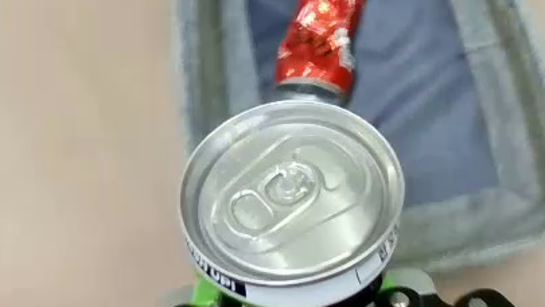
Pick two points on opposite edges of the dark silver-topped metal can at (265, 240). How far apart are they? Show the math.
Real span ≈ 5.1 cm
Edges: (181, 217), (381, 272)
Apparent span = √((381 - 181)² + (272 - 217)²) = 207 px
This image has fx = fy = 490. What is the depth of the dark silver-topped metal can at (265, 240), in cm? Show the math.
Distance = focal length · real span / apparent span = 490 · 5.1 / 207 = 12.1 cm
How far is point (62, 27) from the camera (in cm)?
47.0
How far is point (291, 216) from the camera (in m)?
0.115
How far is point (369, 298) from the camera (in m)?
0.121
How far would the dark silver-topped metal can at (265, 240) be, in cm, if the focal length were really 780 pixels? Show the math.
Distance = focal length · real span / apparent span = 780 · 5.1 / 207 = 19.2 cm
